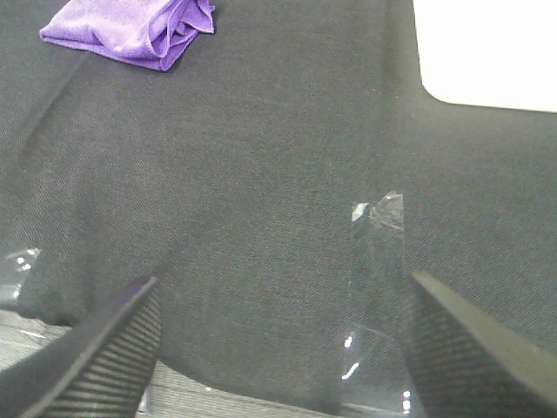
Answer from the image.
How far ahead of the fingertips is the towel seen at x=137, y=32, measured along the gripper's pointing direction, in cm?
40.9
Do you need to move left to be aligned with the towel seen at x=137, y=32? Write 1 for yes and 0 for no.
1
